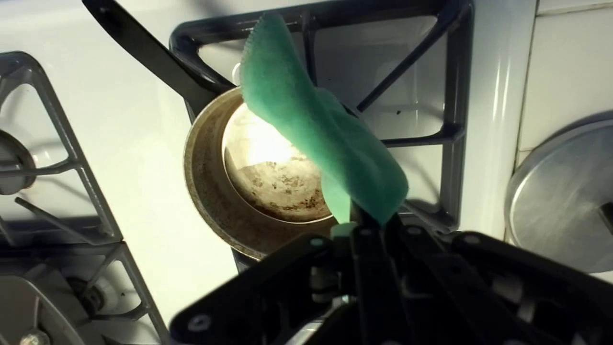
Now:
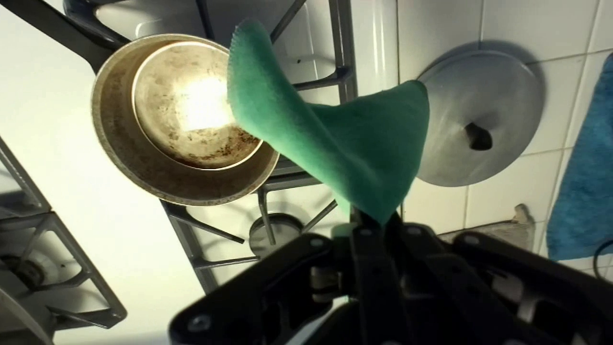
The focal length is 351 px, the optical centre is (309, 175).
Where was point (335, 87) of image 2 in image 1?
[439, 147]
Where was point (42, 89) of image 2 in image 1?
[135, 122]
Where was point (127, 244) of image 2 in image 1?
[188, 282]
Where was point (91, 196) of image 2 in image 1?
[162, 230]
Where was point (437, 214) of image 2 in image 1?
hidden
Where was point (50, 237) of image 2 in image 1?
[116, 267]
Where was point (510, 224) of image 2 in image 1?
out of view
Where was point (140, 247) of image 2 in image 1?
[200, 288]
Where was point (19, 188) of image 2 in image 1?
[96, 213]
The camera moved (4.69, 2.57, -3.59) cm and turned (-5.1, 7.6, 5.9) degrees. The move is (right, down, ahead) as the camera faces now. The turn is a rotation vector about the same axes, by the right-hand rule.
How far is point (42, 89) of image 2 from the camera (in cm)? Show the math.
In image 1: (135, 122)
Lens distortion: small
Without the rotation = (135, 122) rotated by (5.1, -7.6, -5.9) degrees = (62, 106)
Parallax in x = 62 - 42 = 20 px
Pixels from centre = 62 - 309 = -247 px
Depth = (focal length * move right - pixels from centre * move ahead) / parallax = (351 * 4.69 - (-247) * (-3.59)) / 20 = (1646.19 - 886.73) / 20 = 759.46 / 20 = 38.0 cm
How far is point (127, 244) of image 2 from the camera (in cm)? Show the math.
In image 1: (188, 282)
Lens distortion: small
Without the rotation = (188, 282) rotated by (5.1, -7.6, -5.9) degrees = (148, 268)
Parallax in y = 268 - 244 = 24 px
Pixels from centre = 268 - 175 = 93 px
Depth = (focal length * move down - pixels from centre * move ahead) / parallax = (351 * 2.57 - 93 * (-3.59)) / 24 = (902.07 - (-333.87)) / 24 = 1235.94 / 24 = 51.5 cm
